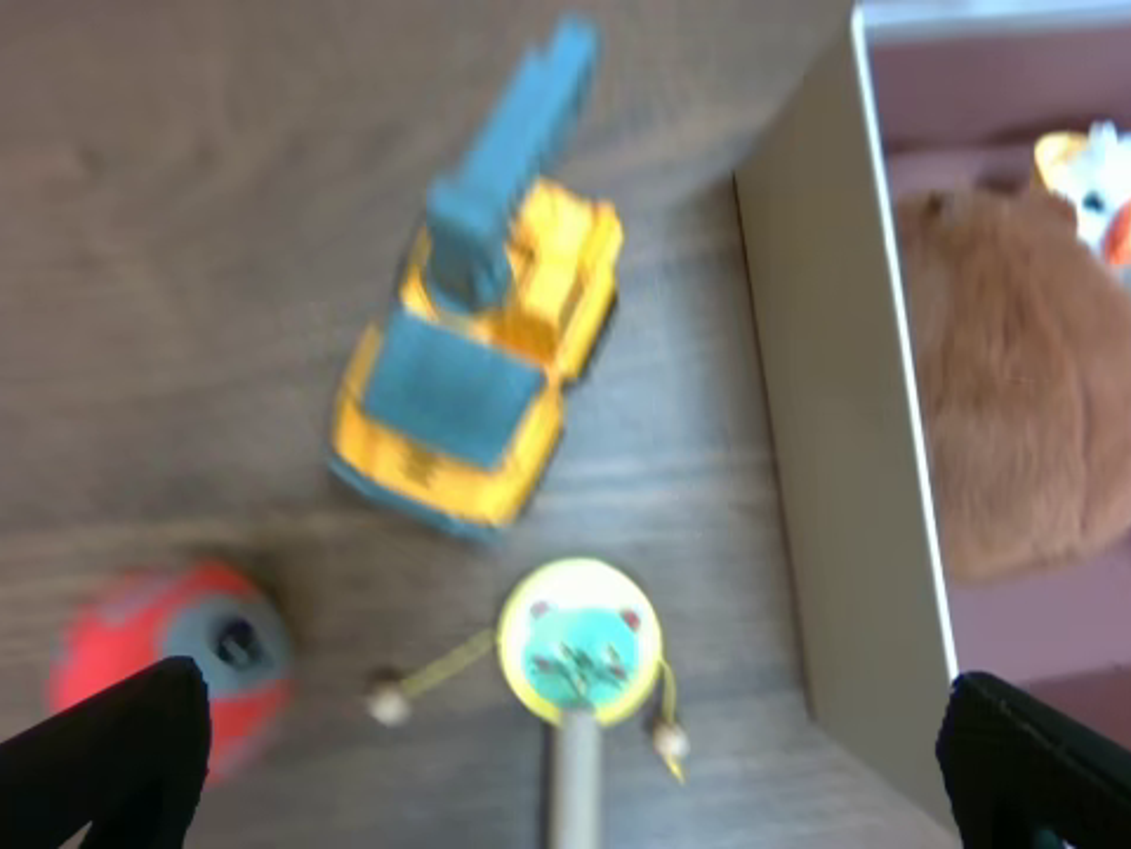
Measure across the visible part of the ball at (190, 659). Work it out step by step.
True size ≈ 5.6 cm
Edges: (82, 610), (284, 702)
Size in pixels = sqrt((284 - 82)^2 + (702 - 610)^2) = 222 px
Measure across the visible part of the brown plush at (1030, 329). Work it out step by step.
True size ≈ 9.8 cm
Edges: (1011, 193), (1063, 562)
Size in pixels = sqrt((1063 - 1011)^2 + (562 - 193)^2) = 373 px
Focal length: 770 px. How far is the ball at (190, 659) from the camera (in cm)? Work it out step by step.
Distance from the camera = focal length * true size / size in pixels = 770 * 5.6 / 222 = 19.4 cm
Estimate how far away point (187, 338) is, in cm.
24.4
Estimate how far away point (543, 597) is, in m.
0.240
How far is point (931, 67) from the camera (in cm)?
20.5
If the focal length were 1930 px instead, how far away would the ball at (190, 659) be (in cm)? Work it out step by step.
Distance from the camera = focal length * true size / size in pixels = 1930 * 5.6 / 222 = 48.7 cm
